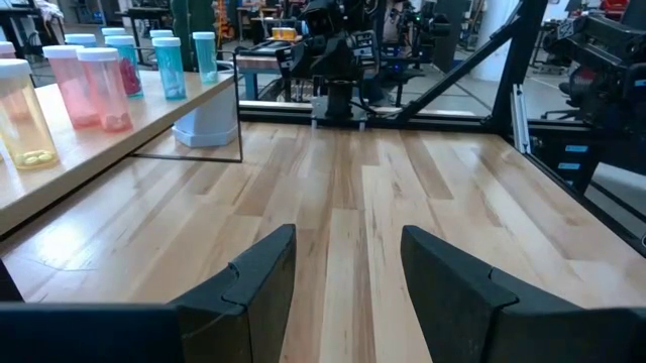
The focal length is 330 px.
**Question:** Would lining up on the pink bottle seen at (97, 58) mean heading right? Answer in JSON.
**Answer:** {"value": false}

**Question:** Please tell me the depth of the pink bottle seen at (97, 58) as seen from the camera. (Unit: m) Answer in JSON.
**Answer:** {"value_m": 0.235}

